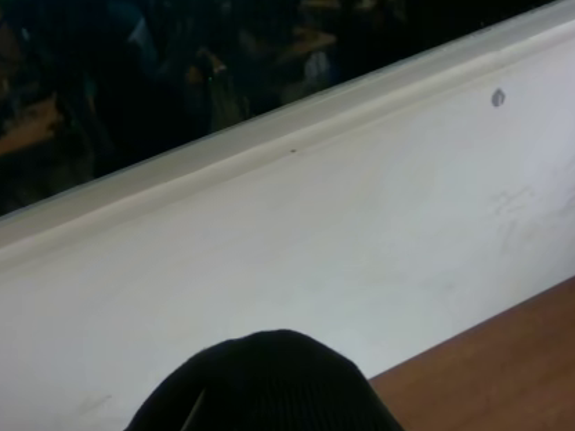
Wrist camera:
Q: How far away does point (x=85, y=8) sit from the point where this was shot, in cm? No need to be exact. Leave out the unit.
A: 40
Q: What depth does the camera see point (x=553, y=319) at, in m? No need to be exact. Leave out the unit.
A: 0.65
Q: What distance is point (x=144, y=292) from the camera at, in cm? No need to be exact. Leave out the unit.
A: 44
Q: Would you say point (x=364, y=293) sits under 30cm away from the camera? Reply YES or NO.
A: NO.
